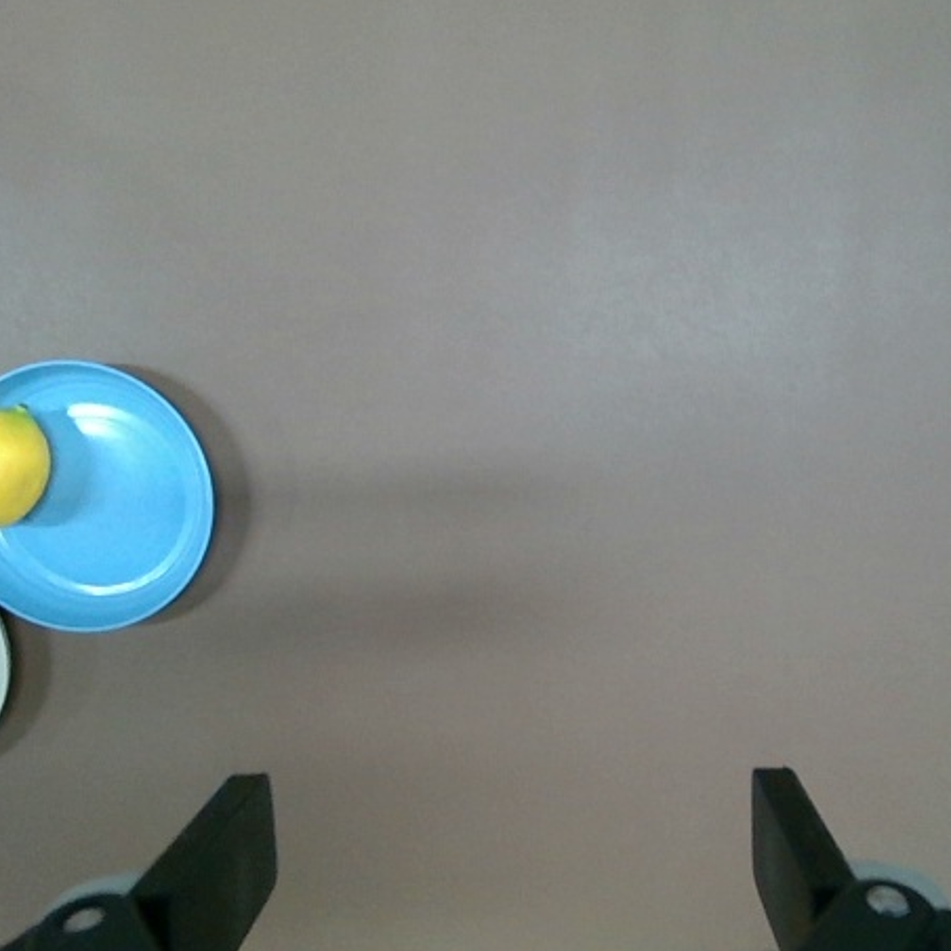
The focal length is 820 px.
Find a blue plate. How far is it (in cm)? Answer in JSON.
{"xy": [112, 543], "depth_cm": 60.2}
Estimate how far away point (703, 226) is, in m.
0.584
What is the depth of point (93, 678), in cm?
62.6
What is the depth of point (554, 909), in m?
0.645
